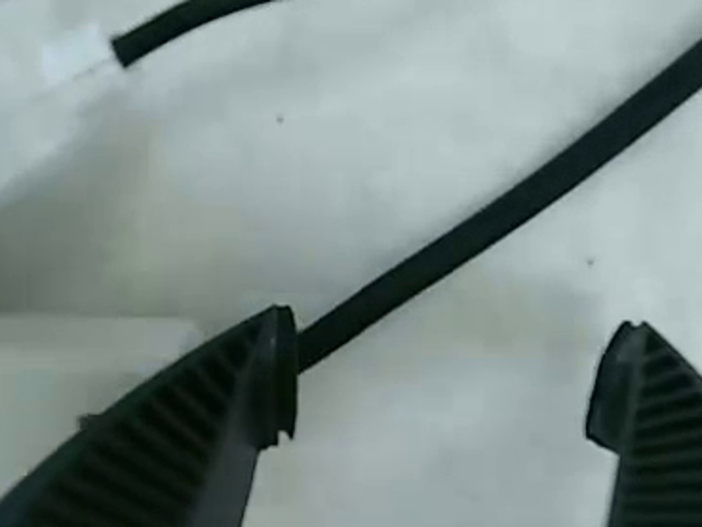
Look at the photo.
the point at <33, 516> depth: 9.0 cm
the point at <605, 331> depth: 14.0 cm
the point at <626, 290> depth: 13.6 cm
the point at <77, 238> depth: 13.8 cm
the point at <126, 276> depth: 14.1 cm
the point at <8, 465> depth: 12.5 cm
